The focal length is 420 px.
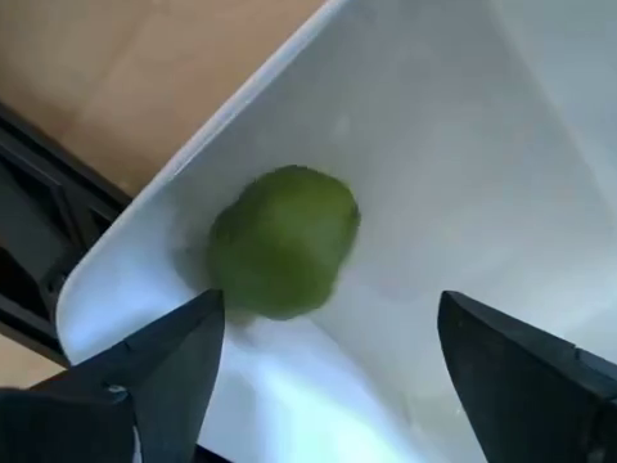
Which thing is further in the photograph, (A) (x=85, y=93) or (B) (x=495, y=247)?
(B) (x=495, y=247)

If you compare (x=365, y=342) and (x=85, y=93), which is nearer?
(x=85, y=93)

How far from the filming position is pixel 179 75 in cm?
14.6

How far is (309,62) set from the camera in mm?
146

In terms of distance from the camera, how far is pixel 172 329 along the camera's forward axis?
80 millimetres

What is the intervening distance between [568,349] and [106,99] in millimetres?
155

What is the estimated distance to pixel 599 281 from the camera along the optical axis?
211 millimetres

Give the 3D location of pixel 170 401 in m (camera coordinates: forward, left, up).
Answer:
(0.074, 0.025, -0.031)

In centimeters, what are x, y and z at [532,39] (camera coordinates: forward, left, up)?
(14.9, -7.7, 6.7)

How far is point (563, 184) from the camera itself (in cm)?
18.1

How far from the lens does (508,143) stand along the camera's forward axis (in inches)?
6.65

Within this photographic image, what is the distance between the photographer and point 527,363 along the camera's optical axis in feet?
0.23

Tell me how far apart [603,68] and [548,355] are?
0.445 ft

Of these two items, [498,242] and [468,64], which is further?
[498,242]

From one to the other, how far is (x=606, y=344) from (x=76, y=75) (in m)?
0.28

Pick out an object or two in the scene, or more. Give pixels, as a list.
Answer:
- lime (283,241)

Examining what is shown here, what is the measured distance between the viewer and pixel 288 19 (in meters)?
0.14

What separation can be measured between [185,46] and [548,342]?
13.5 cm
